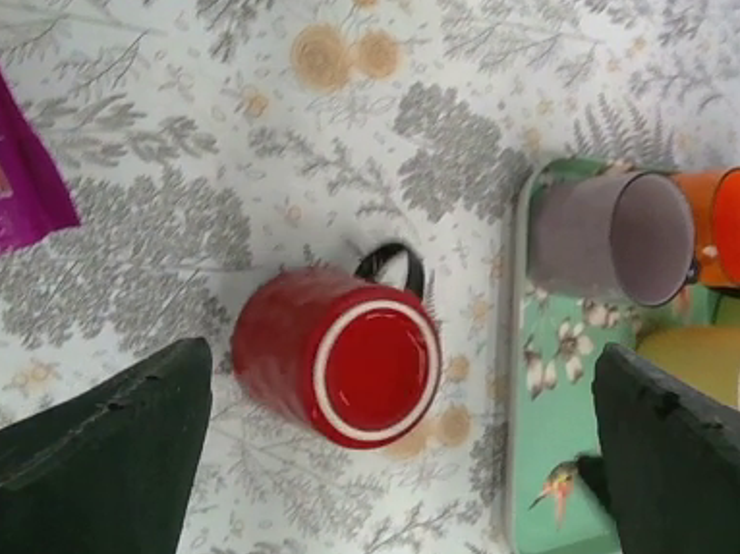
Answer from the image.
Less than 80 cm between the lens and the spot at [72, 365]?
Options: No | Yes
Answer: Yes
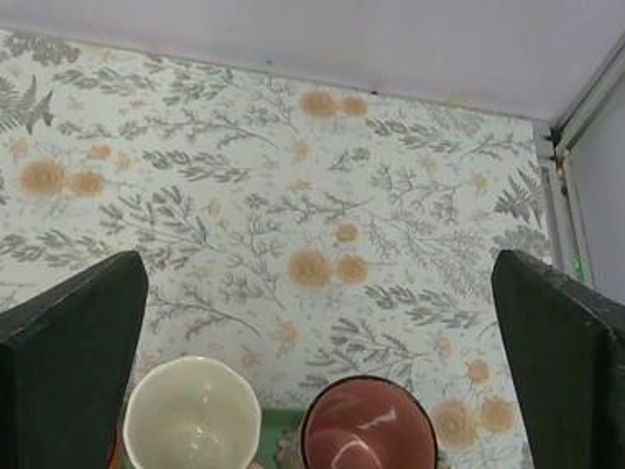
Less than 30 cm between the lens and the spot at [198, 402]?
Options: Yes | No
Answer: No
